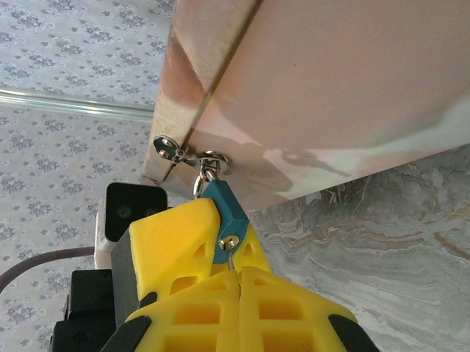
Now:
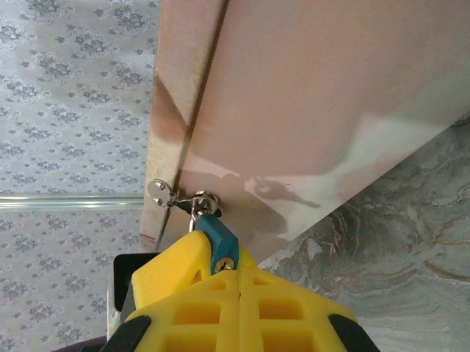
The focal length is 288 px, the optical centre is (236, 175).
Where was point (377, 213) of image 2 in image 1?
[393, 171]
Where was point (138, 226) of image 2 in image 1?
[136, 140]
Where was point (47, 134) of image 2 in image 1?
[38, 23]
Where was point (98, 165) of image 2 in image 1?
[96, 68]
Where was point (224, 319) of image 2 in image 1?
on the gripper
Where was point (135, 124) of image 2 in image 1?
[138, 25]
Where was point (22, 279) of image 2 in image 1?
[20, 176]
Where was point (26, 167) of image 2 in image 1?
[18, 59]
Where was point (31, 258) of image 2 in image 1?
[28, 156]
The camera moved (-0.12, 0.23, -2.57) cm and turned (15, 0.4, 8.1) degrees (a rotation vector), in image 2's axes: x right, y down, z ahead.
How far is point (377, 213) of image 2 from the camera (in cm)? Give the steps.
In image 1: (393, 171)
Lens distortion: small
Corrected for the turn = (393, 171) rotated by (-15, -0.4, -8.1) degrees = (397, 225)
Disparity in x = 397 - 377 = 20 px
Pixels from centre = 397 - 236 = 161 px
Depth = (focal length × move right - pixels from centre × move ahead) / disparity = (288 × (-0.12) - 161 × (-2.57)) / 20 = (-34.56 - (-413.77)) / 20 = 379.21 / 20 = 19.0 cm
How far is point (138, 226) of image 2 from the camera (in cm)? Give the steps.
In image 1: (136, 140)
Lens distortion: small
Corrected for the turn = (136, 140) rotated by (-15, -0.4, -8.1) degrees = (134, 230)
Disparity in x = 134 - 138 = -4 px, too small to triangulate
Depth ≈ 83.5 cm
